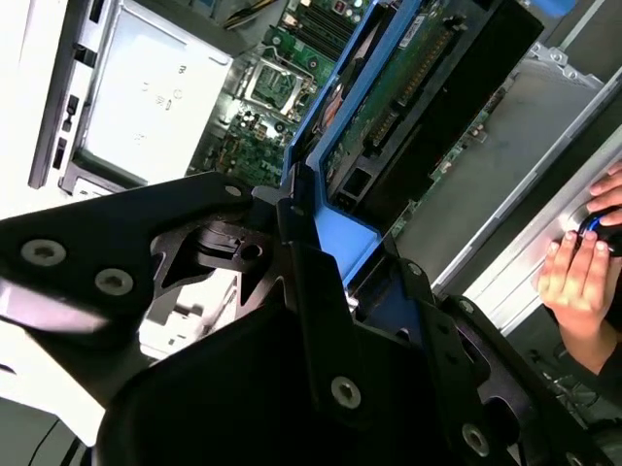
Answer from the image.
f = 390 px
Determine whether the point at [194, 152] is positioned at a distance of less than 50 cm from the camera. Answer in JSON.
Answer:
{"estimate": true}
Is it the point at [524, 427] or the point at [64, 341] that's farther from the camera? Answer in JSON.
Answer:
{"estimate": "point at [524, 427]"}
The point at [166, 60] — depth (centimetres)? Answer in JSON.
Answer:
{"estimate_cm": 26.0}
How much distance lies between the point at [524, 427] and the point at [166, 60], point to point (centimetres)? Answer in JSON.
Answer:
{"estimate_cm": 27.8}
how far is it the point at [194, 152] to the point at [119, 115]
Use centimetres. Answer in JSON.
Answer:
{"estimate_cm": 5.9}
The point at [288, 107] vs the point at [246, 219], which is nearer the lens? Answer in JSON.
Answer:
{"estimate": "point at [246, 219]"}
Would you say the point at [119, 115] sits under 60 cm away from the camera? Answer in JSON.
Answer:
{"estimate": true}
